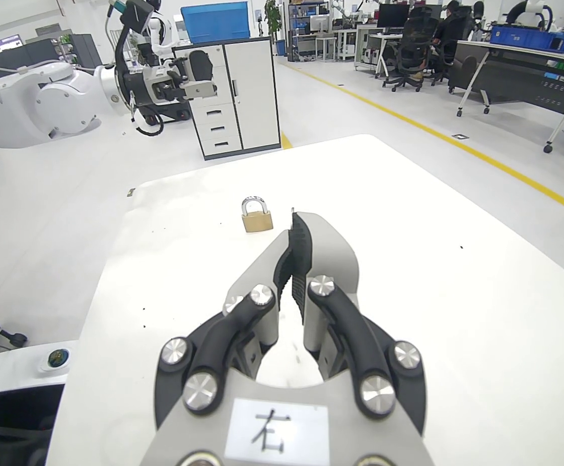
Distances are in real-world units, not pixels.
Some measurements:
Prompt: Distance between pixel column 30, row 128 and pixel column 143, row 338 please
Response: Approx. 372 millimeters

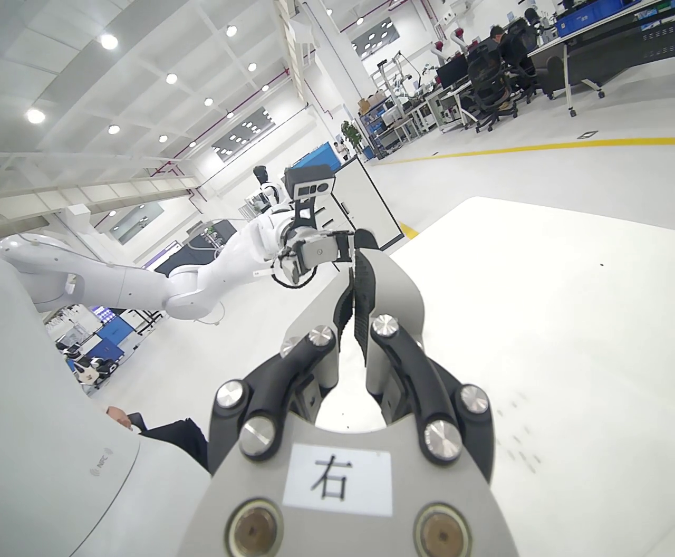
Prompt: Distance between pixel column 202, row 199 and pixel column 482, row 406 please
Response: Approx. 6771 millimeters

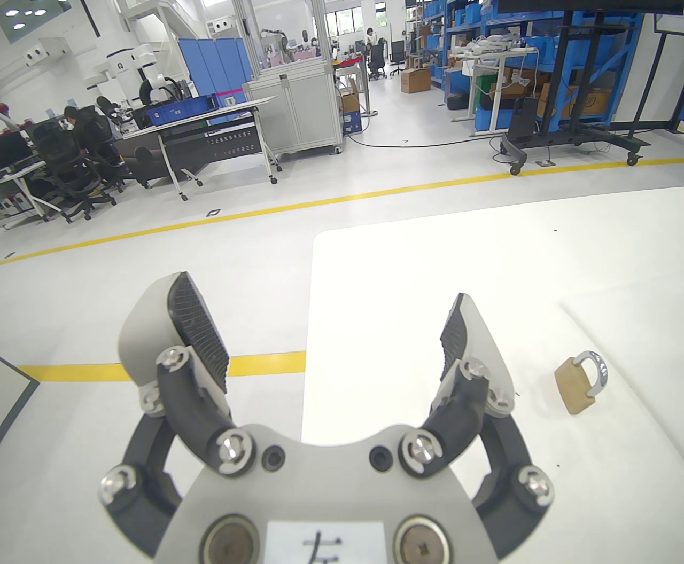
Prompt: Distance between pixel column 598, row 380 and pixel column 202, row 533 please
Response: Approx. 300 millimeters

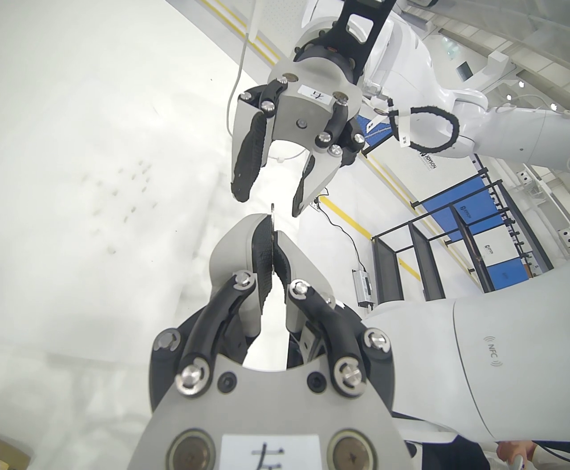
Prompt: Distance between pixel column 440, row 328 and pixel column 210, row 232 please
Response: Approx. 382 millimeters

